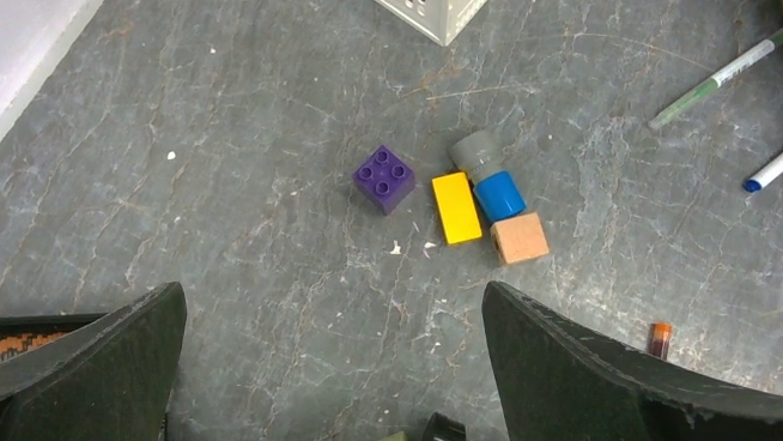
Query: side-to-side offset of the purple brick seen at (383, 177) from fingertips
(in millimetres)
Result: 34 mm to the right.
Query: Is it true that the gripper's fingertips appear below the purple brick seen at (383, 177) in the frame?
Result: Yes.
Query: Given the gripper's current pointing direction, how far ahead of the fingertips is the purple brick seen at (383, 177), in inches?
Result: 7.1 in.
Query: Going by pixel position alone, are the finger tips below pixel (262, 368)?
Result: No.
